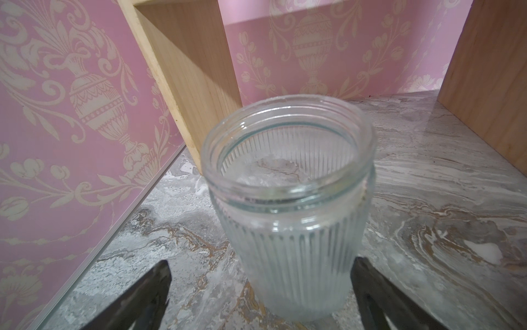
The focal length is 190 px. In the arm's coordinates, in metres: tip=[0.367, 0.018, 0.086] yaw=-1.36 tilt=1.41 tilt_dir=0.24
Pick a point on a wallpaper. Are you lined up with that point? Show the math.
Wallpaper: at (90, 138)
Going straight down, the gripper lands at: (276, 316)
Gap right in the picture ≈ -0.268 m
Gap up in the picture ≈ 0.205 m
Picture right, in the arm's axes = (cos(yaw), sin(yaw)) = (cos(-1.36), sin(-1.36)) = (0.209, -0.978)
Picture up, in the arm's axes = (-sin(yaw), cos(yaw)) = (0.978, 0.209)
Move = gap right × picture right + gap up × picture up = -0.268 × (0.209, -0.978) + 0.205 × (0.978, 0.209) = (0.144, 0.305) m
Target = tip + move = (0.367, 0.018) + (0.144, 0.305) = (0.511, 0.323) m
Distance to move = √(0.144² + 0.305²) = 0.337 m
Lined up (within 0.02 m)? 0.337 ≥ 0.02, so no
